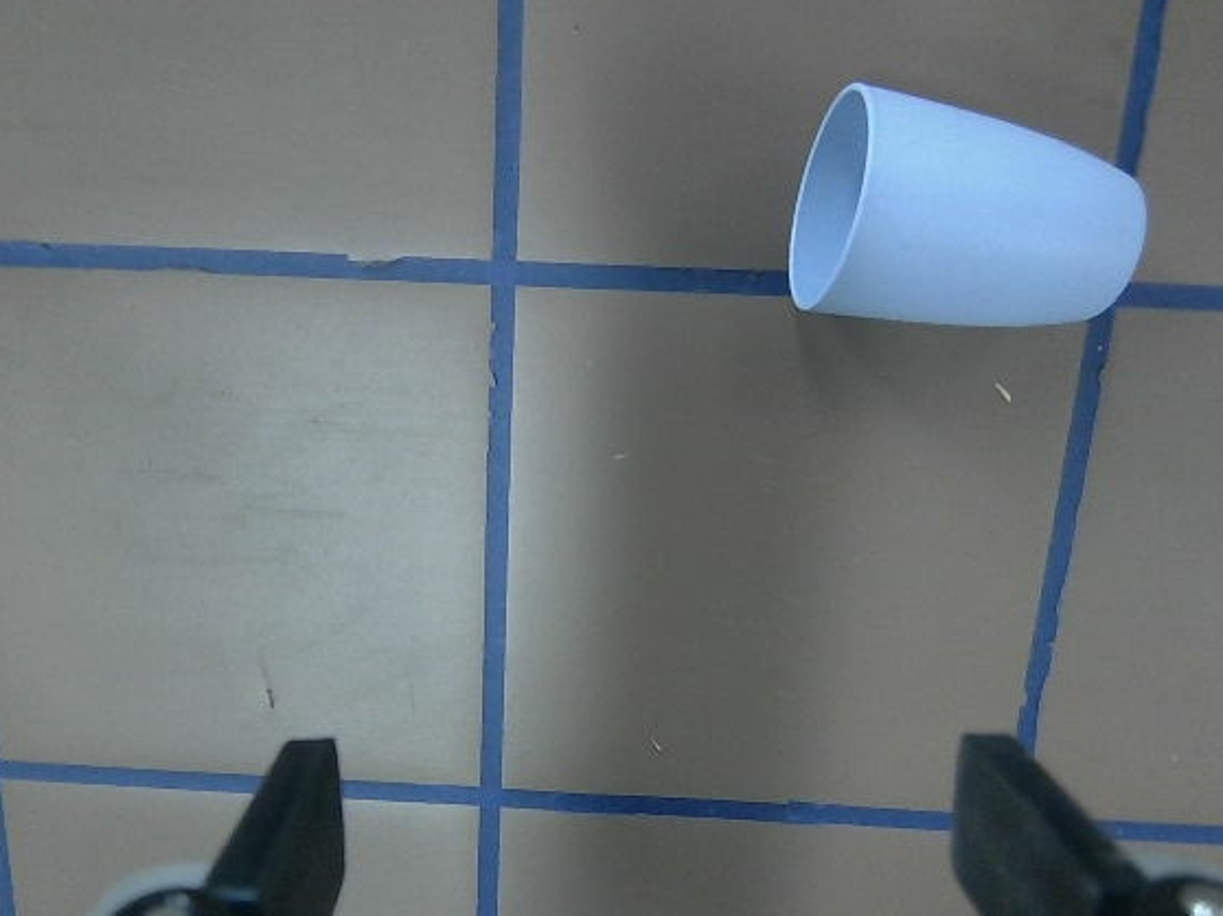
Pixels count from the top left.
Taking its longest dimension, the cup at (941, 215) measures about 0.118m.
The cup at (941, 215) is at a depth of 0.330m.
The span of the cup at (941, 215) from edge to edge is 0.069m.
